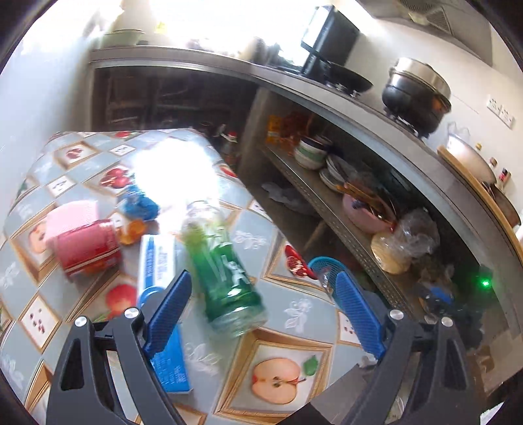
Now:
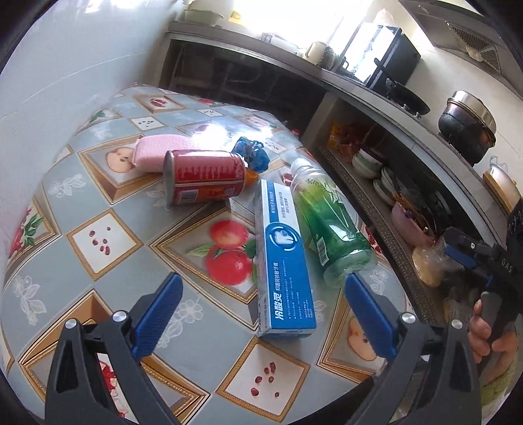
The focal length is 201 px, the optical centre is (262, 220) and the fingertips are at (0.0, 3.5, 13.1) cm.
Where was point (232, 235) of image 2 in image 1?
[124, 301]
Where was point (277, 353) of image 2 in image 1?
[174, 404]
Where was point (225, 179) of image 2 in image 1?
[101, 254]
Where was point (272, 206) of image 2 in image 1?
[149, 268]
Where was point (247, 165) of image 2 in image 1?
[136, 219]
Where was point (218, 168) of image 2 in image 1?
[90, 246]
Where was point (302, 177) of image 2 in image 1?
[186, 219]
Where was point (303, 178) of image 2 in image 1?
[185, 222]
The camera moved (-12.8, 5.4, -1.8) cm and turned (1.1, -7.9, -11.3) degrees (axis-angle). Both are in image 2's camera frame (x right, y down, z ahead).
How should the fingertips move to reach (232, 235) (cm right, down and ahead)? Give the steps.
Match in image 1: (124, 301)
Lens distortion: too large to triangulate
Estimated depth ≈ 23.6 cm
Right of the camera = (x − centre x) × depth ÷ focal length = (232 − 262) × 23.6 ÷ 201 = -3.5 cm
Down from the camera = (y − centre y) × depth ÷ focal length = (235 − 220) × 23.6 ÷ 201 = 1.8 cm
Offset = (right, down, depth) − fingertips = (-3.5, 1.8, 23.6) − (0.0, 3.5, 13.1) = (-3.5, -1.7, 10.5) cm
Between the fingers? no
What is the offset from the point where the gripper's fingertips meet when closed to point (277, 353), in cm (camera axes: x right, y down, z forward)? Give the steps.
Match in image 1: (174, 404)
Lens distortion: too large to triangulate
Estimated depth ≈ 15.8 cm
Right of the camera ≈ 1.4 cm
Down from the camera ≈ 12.4 cm
Offset = (right, down, depth) − fingertips = (1.4, 12.4, 15.8) − (0.0, 3.5, 13.1) = (1.4, 8.9, 2.7) cm
Between the fingers? no
